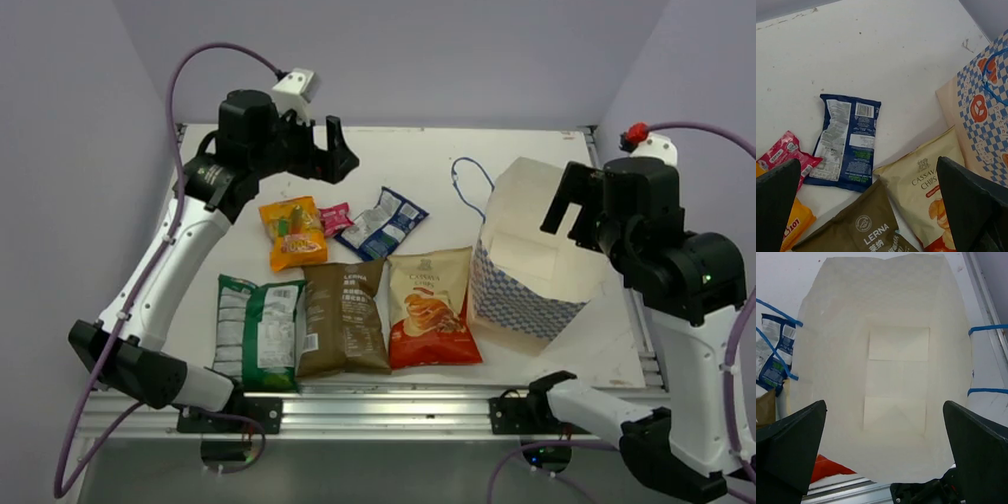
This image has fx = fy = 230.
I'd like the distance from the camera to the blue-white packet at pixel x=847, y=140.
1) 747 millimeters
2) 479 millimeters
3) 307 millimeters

2

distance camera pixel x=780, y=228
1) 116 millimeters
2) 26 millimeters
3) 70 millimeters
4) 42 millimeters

1

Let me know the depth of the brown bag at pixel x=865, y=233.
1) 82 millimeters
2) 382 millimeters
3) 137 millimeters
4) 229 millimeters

2

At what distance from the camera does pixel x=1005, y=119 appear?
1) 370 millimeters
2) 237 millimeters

1

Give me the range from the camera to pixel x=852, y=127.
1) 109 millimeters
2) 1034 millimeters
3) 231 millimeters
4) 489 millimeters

4

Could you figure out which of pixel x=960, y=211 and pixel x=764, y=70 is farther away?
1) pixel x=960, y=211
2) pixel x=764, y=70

2

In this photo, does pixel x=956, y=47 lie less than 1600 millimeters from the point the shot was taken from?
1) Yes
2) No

1

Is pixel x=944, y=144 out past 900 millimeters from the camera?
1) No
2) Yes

1

